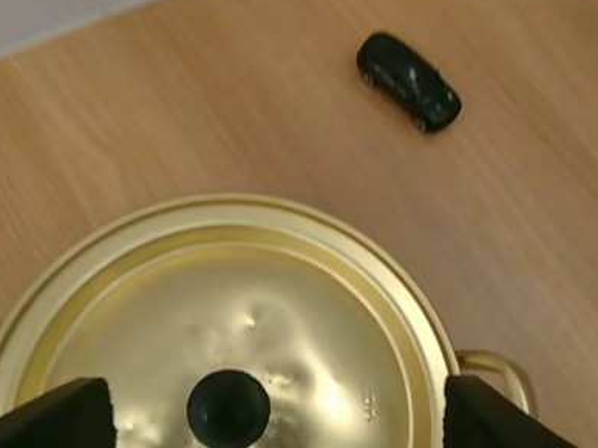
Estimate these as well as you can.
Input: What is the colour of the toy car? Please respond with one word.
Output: Black
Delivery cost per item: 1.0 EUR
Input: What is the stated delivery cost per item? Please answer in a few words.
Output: 1.0 EUR per item
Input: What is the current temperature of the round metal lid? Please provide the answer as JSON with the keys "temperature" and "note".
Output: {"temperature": null, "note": "The temperature cannot be determined from the photo."}
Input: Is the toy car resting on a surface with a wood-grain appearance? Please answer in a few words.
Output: Yes, it is.
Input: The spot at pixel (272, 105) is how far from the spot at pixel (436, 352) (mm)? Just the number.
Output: 180
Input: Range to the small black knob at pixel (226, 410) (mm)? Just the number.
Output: 186
